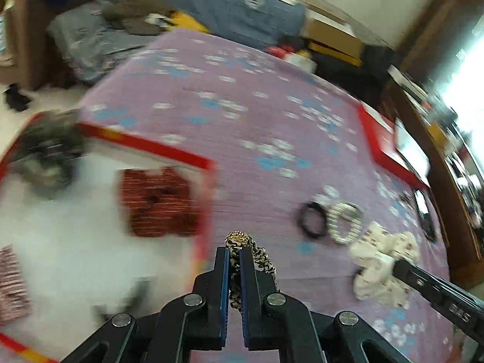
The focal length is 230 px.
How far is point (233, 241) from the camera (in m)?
0.14
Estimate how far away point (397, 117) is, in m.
0.95
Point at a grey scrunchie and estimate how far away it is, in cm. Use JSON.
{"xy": [49, 153], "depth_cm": 18.2}
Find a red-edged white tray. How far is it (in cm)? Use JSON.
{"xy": [146, 143], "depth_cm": 26.3}
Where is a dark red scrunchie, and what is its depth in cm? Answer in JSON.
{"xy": [159, 201], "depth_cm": 22.2}
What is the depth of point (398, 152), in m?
0.51
